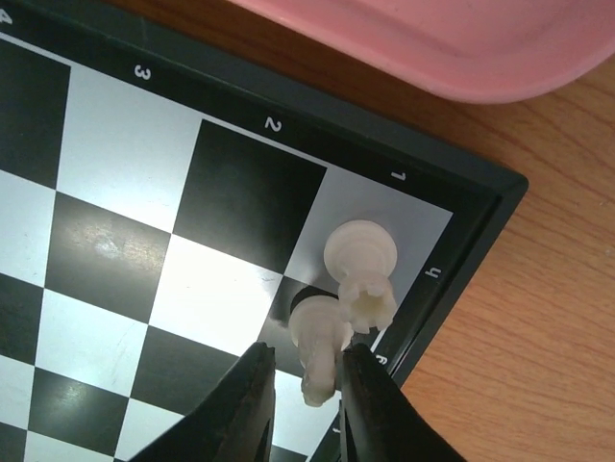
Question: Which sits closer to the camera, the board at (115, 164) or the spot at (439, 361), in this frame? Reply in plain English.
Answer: The board at (115, 164) is nearer.

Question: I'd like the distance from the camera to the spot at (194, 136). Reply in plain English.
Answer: Depth: 3.5 inches.

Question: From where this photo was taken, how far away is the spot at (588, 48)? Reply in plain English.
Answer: The camera is 3.2 inches from the spot at (588, 48).

